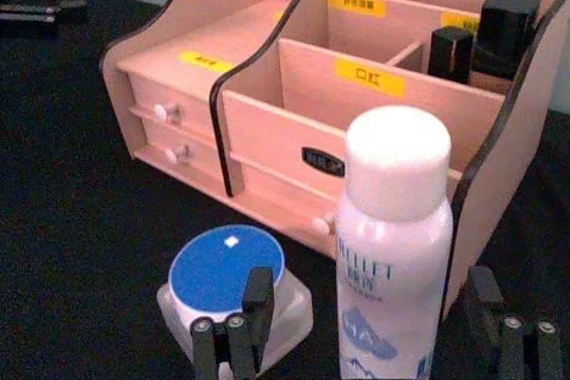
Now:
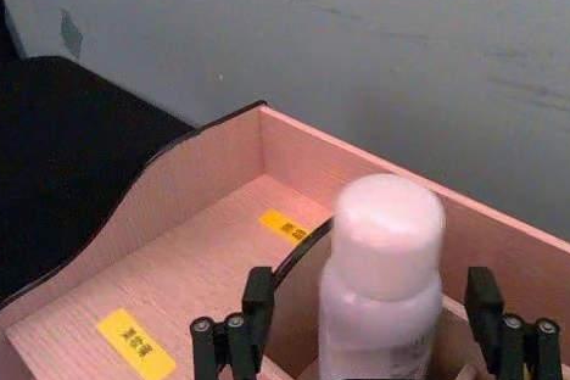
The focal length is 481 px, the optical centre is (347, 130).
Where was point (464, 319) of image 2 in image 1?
[412, 5]
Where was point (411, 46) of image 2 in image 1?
out of view
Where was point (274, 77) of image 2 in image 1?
out of view
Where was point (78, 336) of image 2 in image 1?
[165, 61]
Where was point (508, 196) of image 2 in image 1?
hidden
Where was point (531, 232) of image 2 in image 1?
out of view
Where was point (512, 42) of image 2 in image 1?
out of view
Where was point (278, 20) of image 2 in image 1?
out of view
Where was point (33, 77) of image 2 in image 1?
out of view
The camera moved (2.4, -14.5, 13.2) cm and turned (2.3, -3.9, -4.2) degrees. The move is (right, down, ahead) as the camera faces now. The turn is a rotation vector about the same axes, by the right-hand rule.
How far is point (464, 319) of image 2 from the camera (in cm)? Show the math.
Same point in image 1: (412, 5)
Lens distortion: small
Corrected for the turn = (412, 5) rotated by (-2.3, 3.9, 4.2) degrees = (453, 30)
Disparity in y = 30 − 319 = -289 px
Pixels from centre = 30 − 130 = -100 px
Depth = (focal length × move down − pixels from centre × move ahead) ÷ disparity = (481 × (-14.5) − (-100) × 13.2) ÷ (-289) = (-6974.5 − (-1320)) ÷ (-289) = -5654.5 ÷ (-289) = 19.6 cm
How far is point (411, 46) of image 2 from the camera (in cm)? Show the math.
Same point in image 1: out of view, so can't triangulate
Depth ≈ 33.5 cm
